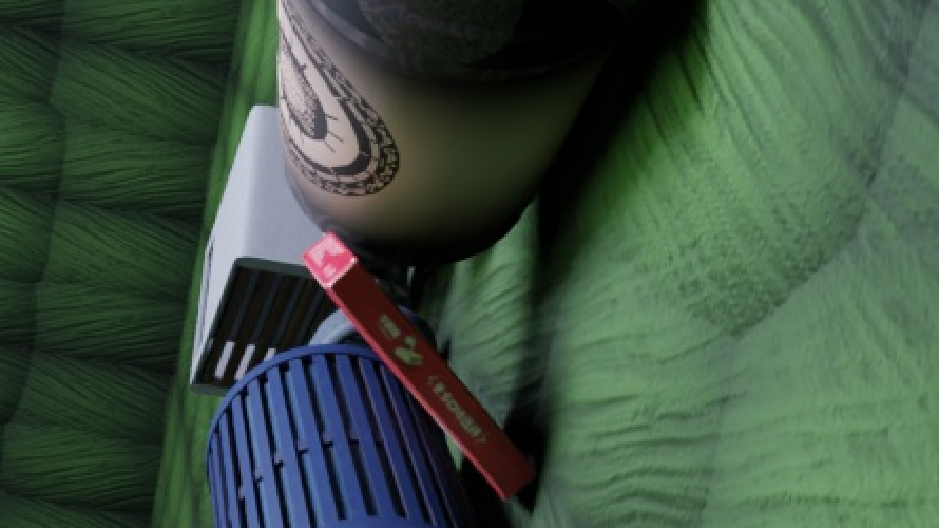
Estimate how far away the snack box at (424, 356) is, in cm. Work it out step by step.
Edges: (313, 243), (530, 495)
Real span ≈ 15.5 cm
Apparent span = √((530 - 313)² + (495 - 243)²) = 333 px
Focal length ≈ 1940 px
Depth = focal length · real span / apparent span = 1940 · 15.5 / 333 = 90.3 cm
